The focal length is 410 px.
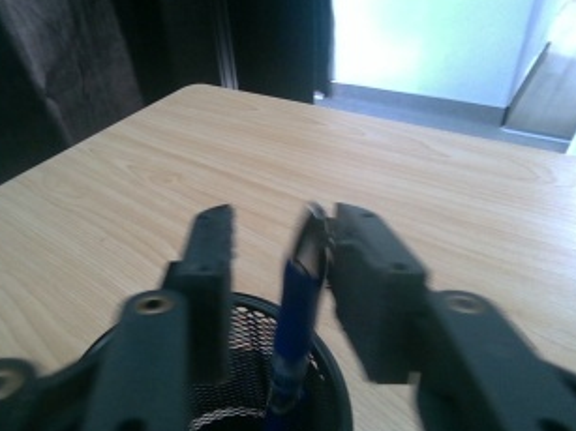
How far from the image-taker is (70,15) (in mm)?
1033

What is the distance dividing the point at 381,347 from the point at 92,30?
1.29 meters

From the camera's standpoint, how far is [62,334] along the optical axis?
10.07 inches

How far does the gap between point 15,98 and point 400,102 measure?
142.8cm

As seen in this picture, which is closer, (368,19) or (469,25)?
(469,25)

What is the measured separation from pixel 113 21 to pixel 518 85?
59.12 inches

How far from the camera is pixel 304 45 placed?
4.474 feet

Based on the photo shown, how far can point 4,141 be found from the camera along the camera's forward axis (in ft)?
3.26

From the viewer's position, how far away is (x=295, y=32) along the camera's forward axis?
4.416 ft

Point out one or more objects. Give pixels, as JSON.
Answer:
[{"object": "blue pen", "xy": [293, 319]}]

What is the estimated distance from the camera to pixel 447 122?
167.3cm

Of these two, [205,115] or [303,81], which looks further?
[303,81]

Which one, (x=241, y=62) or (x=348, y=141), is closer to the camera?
(x=348, y=141)

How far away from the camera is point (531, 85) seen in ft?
6.11

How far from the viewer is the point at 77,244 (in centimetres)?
32.6

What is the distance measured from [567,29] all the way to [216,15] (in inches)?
79.97

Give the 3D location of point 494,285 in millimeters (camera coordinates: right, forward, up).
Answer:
(129, 269, -44)

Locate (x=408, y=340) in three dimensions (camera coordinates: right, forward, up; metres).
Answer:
(0.021, 0.075, -0.022)
